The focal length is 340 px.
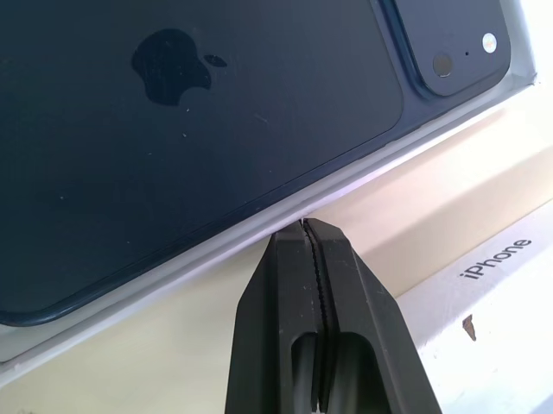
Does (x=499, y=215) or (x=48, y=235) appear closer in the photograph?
(x=48, y=235)

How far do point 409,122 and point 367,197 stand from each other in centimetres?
2.6

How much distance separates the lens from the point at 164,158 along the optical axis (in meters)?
0.08

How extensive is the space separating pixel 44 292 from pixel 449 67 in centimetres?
12.9

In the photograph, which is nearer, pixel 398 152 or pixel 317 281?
pixel 317 281

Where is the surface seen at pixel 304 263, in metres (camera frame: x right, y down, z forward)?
(0.007, 0.012, 0.072)

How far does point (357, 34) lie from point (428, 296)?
0.287ft

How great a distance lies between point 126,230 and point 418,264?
98 millimetres

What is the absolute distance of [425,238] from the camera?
0.402 ft

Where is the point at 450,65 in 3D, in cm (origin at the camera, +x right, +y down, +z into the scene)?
(5.6, -4.4, 10.5)

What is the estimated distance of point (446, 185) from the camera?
125 millimetres

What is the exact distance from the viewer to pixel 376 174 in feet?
0.34

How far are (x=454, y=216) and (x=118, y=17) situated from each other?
0.12m

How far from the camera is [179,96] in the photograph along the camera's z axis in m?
0.08

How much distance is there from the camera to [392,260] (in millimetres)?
119

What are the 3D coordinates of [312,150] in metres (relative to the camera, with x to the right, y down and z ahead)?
(0.011, -0.016, 0.095)

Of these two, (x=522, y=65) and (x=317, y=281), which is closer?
(x=317, y=281)

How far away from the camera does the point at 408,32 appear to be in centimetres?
9.8

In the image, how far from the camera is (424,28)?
0.10 metres

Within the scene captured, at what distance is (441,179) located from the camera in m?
0.12

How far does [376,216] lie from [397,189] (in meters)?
0.01
